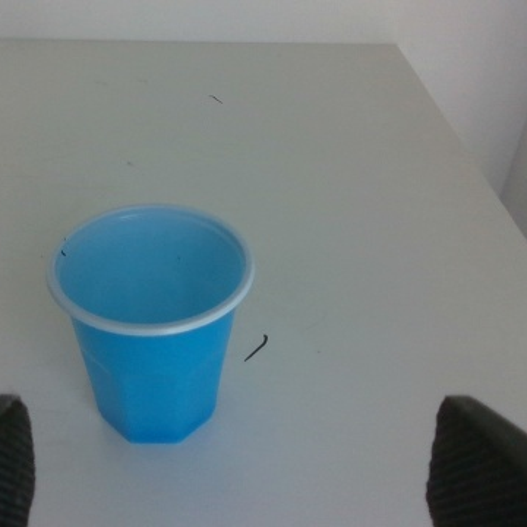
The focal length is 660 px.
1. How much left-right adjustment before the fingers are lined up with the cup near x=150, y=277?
left 1.1 in
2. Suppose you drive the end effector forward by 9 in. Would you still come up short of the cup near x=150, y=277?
no
